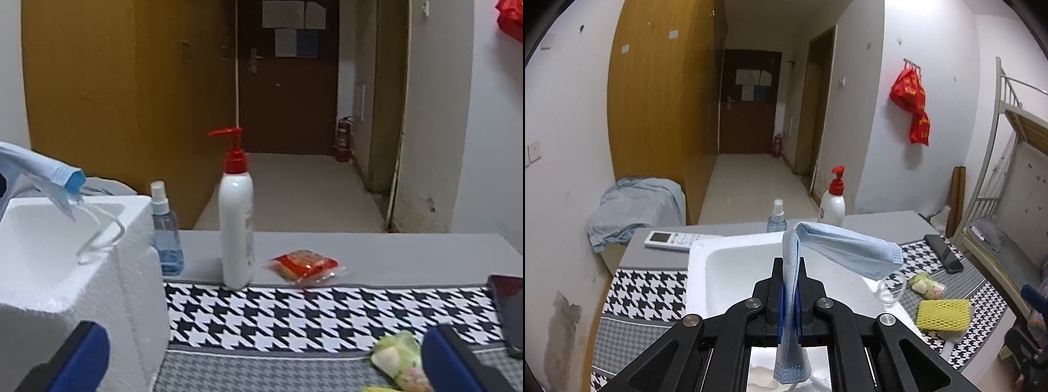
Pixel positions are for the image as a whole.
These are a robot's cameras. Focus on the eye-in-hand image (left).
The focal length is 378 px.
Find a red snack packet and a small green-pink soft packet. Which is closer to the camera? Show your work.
Red snack packet: at (304, 266), depth ≈ 48.7 cm
Small green-pink soft packet: at (399, 361), depth ≈ 31.8 cm
Compare the depths: 31.8 < 48.7
Answer: small green-pink soft packet
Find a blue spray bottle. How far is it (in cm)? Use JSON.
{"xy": [165, 235], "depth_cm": 49.8}
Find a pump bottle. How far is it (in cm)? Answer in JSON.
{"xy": [236, 223], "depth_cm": 44.3}
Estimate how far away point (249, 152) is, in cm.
407.0
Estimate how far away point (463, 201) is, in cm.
134.4
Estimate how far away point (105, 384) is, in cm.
21.5
